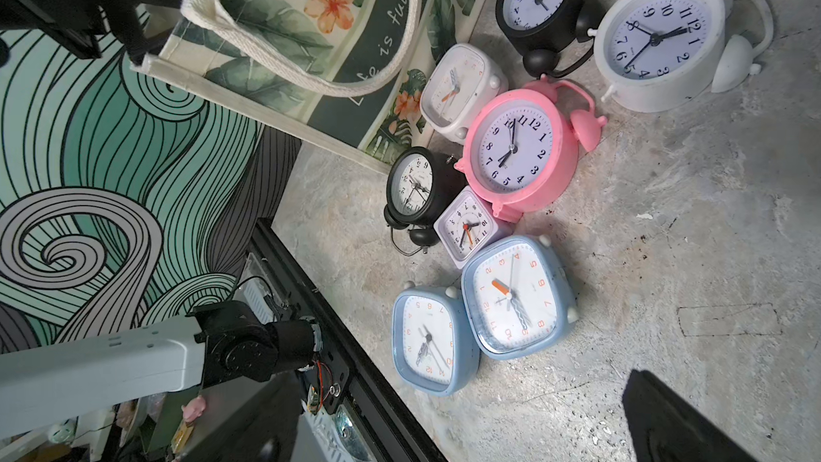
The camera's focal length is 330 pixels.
### Tell me if the white clock at (468, 228) is further right than the fingers.
yes

### What depth would a depth sensor at the camera report for the white clock at (468, 228)? I need it in centimeters.
33.9 centimeters

### How far does the hand have to reach forward to get level with the blue clock at (436, 353)? I need it in centimeters.
16.7 centimeters

### Does the blue clock at (436, 353) lie on the left-hand or right-hand side of the gripper?
left

